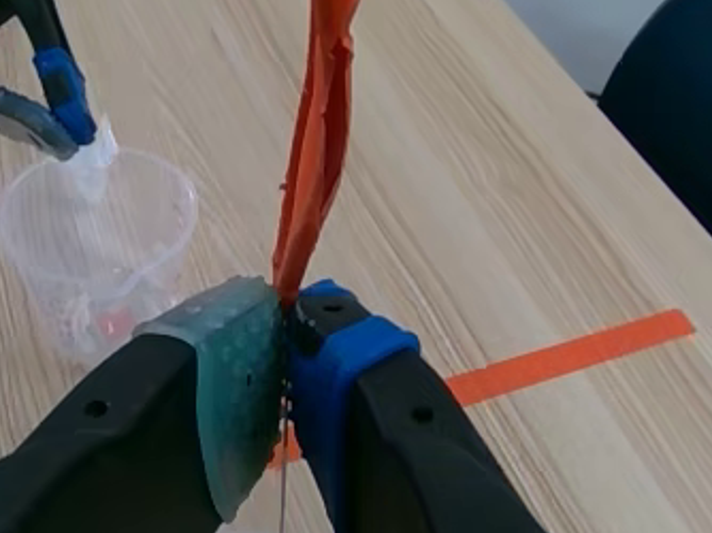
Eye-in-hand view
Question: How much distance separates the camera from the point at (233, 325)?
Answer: around 10.7 cm

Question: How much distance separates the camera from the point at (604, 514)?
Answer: around 42.0 cm

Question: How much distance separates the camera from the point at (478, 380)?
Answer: around 46.6 cm

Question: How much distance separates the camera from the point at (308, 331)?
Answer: around 11.0 cm

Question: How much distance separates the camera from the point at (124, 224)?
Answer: around 45.9 cm

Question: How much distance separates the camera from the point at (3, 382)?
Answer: around 43.2 cm

